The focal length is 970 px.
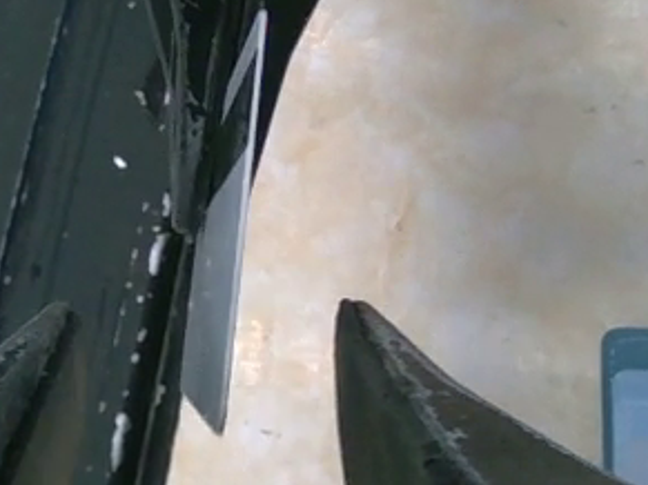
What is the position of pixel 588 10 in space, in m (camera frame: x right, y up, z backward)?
(0.083, 0.074, -0.310)

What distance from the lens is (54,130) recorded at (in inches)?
14.03

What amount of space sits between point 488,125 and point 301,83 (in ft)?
0.220

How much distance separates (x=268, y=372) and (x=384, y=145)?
8.3 centimetres

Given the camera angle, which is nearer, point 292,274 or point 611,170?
point 611,170

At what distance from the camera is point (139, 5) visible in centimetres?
36.2

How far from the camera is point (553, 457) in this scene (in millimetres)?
94

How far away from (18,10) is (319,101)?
13.5cm

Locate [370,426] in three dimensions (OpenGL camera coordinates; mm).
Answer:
(5, -23, -122)

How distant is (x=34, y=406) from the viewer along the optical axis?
10.8 cm

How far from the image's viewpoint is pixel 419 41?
32.5cm

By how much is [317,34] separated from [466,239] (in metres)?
0.092

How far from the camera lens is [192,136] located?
6.64 inches

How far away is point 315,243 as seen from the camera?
0.317 metres

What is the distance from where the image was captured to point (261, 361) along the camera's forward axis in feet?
1.027

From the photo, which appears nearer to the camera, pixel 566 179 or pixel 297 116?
pixel 566 179

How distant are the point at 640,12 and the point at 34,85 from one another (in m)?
0.217

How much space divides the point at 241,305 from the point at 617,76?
0.455 feet

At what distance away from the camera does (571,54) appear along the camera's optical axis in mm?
308

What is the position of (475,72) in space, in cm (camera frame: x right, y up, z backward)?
(4.8, 5.6, -31.6)
